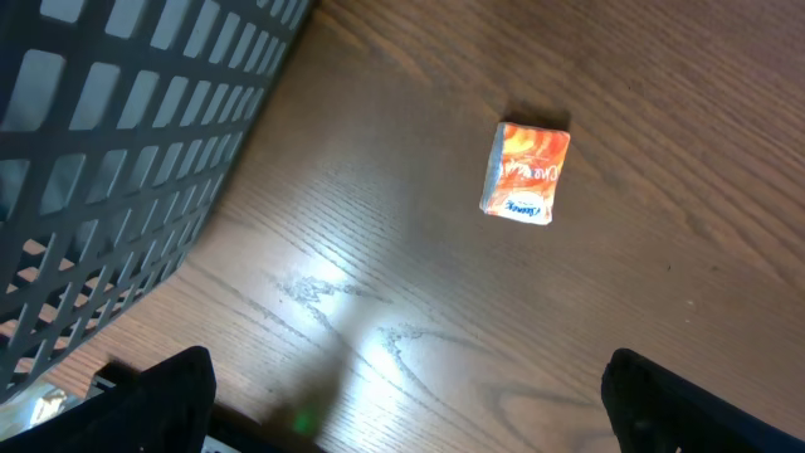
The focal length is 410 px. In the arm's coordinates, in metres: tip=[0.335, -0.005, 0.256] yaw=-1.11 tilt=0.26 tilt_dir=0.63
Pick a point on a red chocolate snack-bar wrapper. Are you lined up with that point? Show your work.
Red chocolate snack-bar wrapper: pixel (530, 149)
Going straight down, the gripper lands at: (418, 204)
Offset right in the image ≈ 0.087 m
Offset up in the image ≈ 0.049 m
Image right, in the arm's axes = (cos(yaw), sin(yaw)) = (cos(-1.11), sin(-1.11)) = (0.445, -0.896)
Image up, in the arm's axes = (-sin(yaw), cos(yaw)) = (0.896, 0.445)
Move = offset right × image right + offset up × image up = 0.087 × (0.445, -0.896) + 0.049 × (0.896, 0.445) = (0.083, -0.056) m
Goal = tip + move = (0.335, -0.005) + (0.083, -0.056) = (0.418, -0.061) m
Distance to move = √(0.083² + (-0.056)²) = 0.100 m
Lined up (within 0.02 m)? 0.100 ≥ 0.02, so no
